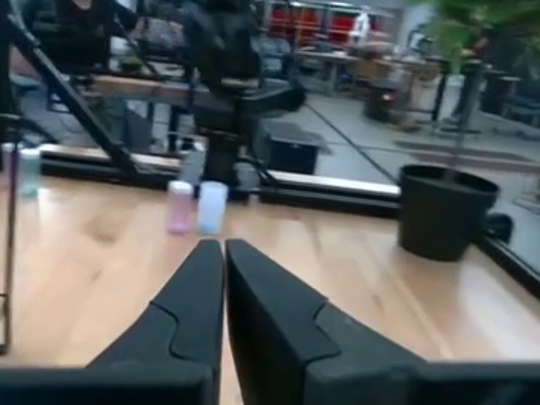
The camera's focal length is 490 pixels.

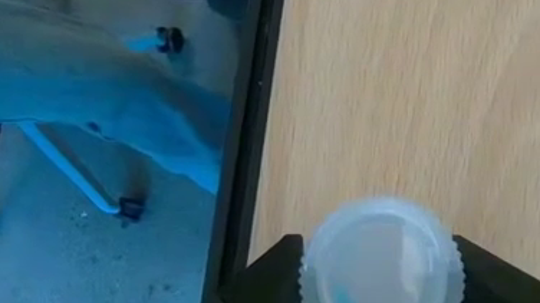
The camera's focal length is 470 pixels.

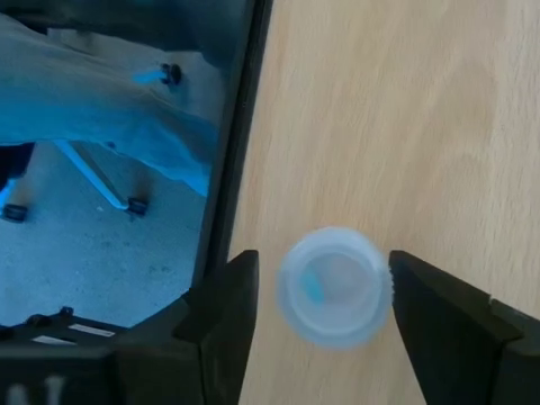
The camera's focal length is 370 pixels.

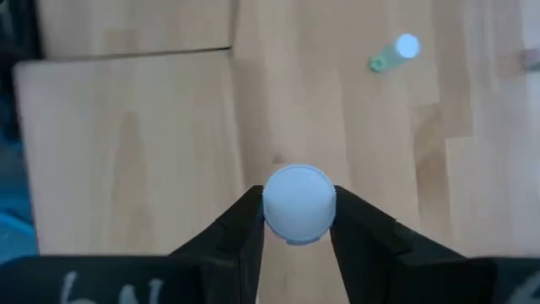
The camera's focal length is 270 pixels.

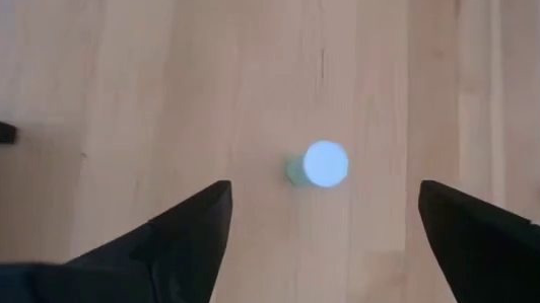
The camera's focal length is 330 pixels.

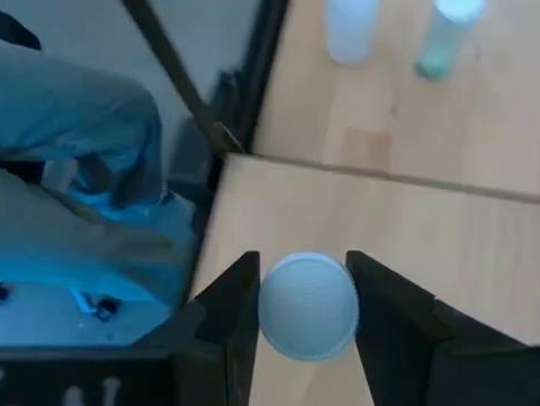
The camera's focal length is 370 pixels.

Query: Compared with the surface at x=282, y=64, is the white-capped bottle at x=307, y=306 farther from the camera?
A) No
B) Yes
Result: A
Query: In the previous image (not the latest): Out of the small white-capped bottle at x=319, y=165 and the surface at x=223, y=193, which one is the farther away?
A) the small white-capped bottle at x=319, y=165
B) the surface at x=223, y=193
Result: A
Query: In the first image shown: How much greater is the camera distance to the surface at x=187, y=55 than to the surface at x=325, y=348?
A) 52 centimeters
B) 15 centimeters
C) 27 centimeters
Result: A
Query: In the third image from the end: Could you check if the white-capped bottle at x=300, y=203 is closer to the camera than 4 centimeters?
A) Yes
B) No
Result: B
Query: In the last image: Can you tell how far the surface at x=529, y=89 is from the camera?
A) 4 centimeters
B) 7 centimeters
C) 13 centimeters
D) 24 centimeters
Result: D
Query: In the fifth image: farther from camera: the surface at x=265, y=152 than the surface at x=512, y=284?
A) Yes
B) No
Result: A
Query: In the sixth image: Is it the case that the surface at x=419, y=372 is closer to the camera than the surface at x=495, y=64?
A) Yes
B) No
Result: A
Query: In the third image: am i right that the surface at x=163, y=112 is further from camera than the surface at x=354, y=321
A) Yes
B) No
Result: A
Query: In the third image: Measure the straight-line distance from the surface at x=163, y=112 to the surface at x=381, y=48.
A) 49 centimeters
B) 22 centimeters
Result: A
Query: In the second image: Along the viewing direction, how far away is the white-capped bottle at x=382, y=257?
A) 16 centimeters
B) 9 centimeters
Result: B
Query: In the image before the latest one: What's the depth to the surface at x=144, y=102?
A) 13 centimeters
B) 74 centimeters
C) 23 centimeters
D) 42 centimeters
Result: C
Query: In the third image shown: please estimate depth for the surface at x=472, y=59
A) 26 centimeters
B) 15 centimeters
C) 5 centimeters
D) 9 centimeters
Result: B
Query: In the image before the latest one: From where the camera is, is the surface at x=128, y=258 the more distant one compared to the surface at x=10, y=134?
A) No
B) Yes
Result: A
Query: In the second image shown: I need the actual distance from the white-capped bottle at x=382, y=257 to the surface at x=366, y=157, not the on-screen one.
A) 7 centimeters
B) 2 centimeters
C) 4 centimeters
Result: A
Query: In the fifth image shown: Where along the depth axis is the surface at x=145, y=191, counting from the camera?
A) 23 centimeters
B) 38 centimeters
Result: A
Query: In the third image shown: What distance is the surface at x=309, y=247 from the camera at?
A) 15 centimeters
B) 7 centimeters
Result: A
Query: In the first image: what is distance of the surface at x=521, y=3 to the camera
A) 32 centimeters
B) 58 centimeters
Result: B
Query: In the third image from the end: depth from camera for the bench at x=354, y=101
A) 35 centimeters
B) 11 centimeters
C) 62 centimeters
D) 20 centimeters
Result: A
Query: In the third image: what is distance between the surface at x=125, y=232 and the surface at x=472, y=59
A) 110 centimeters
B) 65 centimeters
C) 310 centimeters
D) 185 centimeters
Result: A
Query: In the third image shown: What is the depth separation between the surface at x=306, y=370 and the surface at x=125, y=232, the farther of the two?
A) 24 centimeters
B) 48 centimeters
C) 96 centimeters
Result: C
